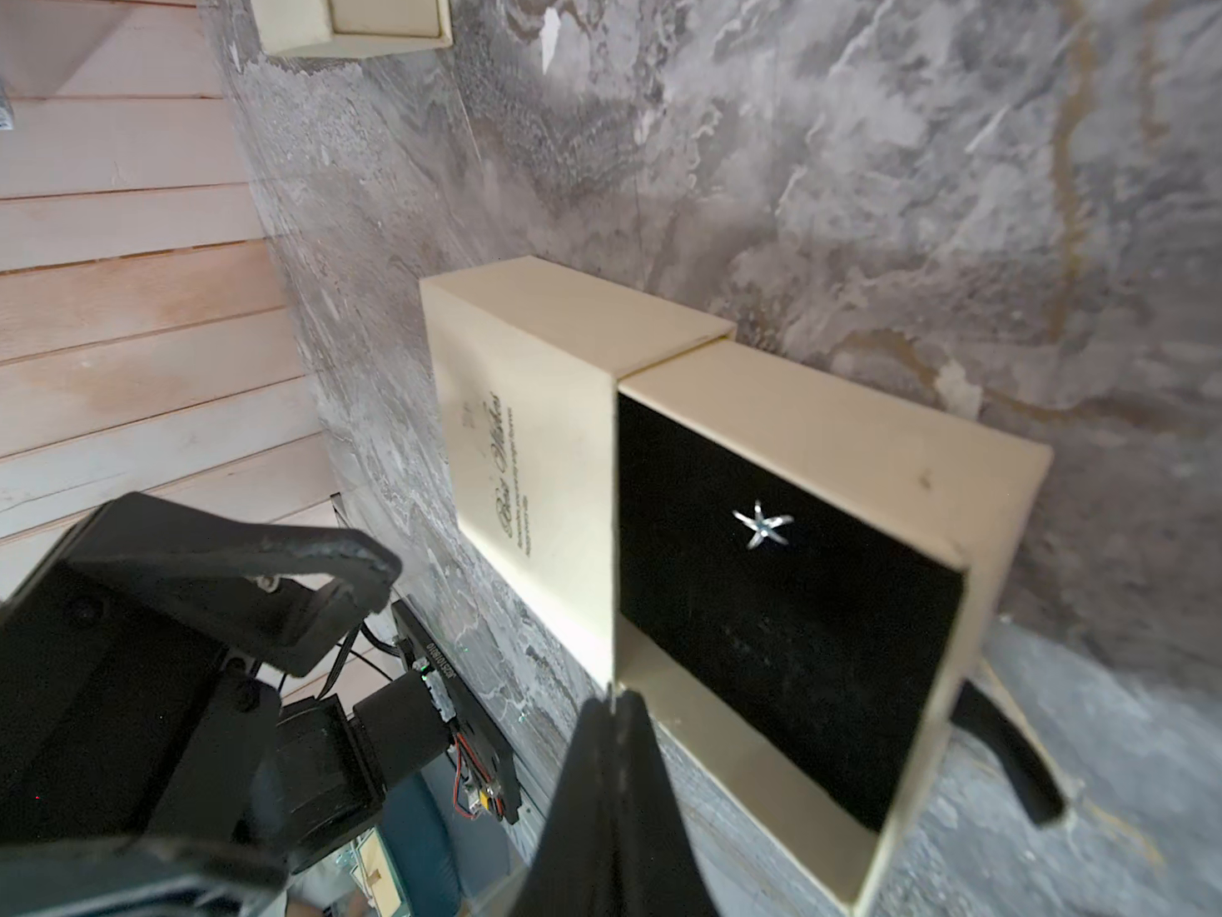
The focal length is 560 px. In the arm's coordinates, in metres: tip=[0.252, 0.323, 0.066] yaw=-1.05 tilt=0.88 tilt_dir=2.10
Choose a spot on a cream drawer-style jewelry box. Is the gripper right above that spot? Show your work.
Cream drawer-style jewelry box: at (751, 530)
Going straight down, the gripper lands at: (736, 635)
Gap right in the picture ≈ 0.001 m
Gap up in the picture ≈ 0.025 m
Picture right, in the arm's axes = (cos(yaw), sin(yaw)) = (cos(-1.05), sin(-1.05)) = (0.498, -0.867)
Picture up, in the arm's axes = (-sin(yaw), cos(yaw)) = (0.867, 0.498)
Move = gap right · picture right + gap up · picture up = 0.001 · (0.498, -0.867) + 0.025 · (0.867, 0.498) = (0.022, 0.012) m
Goal = tip + move = (0.252, 0.323) + (0.022, 0.012) = (0.274, 0.335) m
Distance to move = √(0.022² + 0.012²) = 0.025 m
Lined up (within 0.02 m)? 0.025 ≥ 0.02, so no
